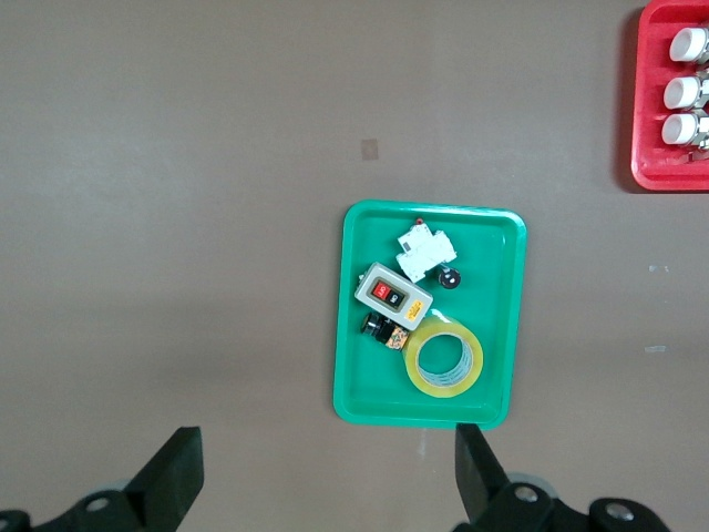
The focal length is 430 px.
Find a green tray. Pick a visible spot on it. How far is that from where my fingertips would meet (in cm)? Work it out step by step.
Where the fingertips would meet: pixel (331, 433), depth: about 16.4 cm
Green tray: pixel (349, 333), depth: about 63.2 cm
Forward = object depth - fingertip depth = 63.2 - 16.4 = 46.8 cm
Right of the fingertips: about -0.2 cm
Down from the fingertips: about 2.9 cm
Total distance = sqrt(forward^2 + right^2 + down^2) = sqrt(46.8^2 + (-0.2)^2 + 2.9^2) = 46.9 cm
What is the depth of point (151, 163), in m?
0.620
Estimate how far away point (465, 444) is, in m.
0.133
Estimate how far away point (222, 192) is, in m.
0.626
